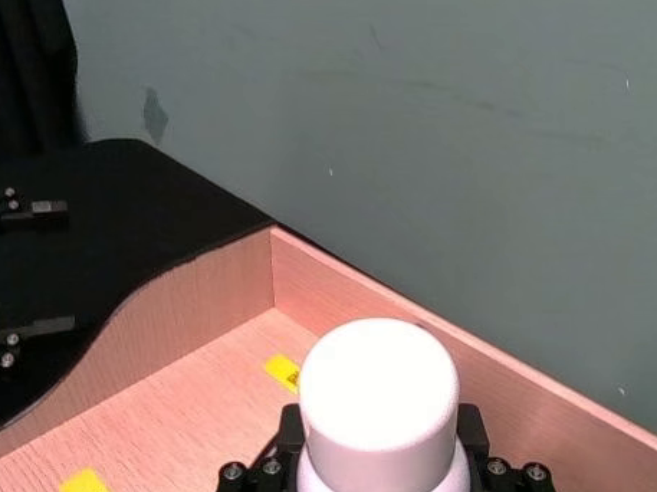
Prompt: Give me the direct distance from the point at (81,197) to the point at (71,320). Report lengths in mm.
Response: 411

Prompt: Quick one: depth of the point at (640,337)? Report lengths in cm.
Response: 34.6

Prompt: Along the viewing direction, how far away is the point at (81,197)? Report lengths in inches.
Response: 25.6

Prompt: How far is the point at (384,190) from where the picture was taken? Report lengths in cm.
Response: 47.4

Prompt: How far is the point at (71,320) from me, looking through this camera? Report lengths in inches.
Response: 11.0

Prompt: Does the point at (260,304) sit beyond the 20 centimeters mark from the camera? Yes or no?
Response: yes

